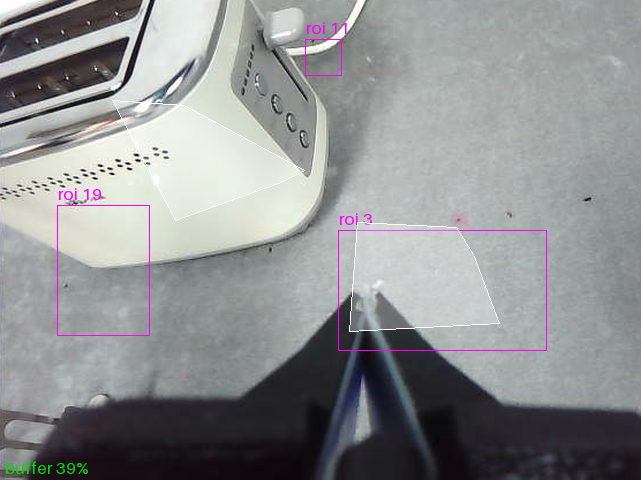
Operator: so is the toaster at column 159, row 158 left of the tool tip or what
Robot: Yes
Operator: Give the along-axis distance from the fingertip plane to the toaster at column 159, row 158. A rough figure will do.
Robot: Roughly 7 in
